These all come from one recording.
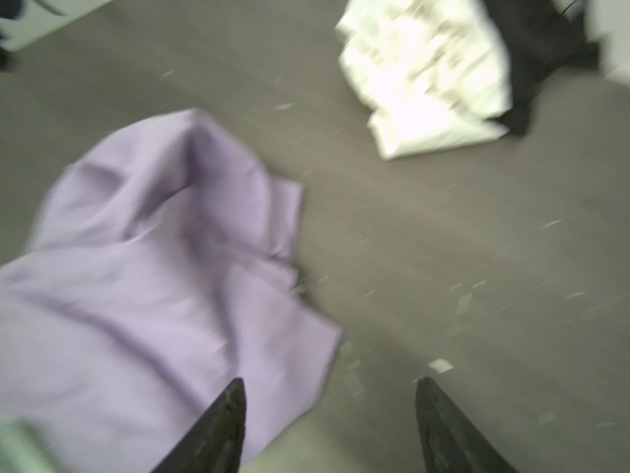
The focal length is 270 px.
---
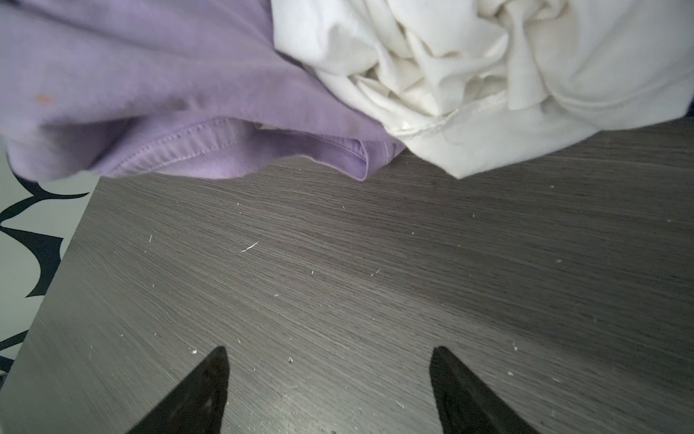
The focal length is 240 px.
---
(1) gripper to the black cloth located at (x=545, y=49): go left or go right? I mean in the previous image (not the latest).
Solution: right
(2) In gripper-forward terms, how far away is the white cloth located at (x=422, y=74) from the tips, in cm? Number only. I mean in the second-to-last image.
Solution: 26.6
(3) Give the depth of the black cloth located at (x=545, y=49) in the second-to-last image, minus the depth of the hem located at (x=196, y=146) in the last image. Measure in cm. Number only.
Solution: 18.9
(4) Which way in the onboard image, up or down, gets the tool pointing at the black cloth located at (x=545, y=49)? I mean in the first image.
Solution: up
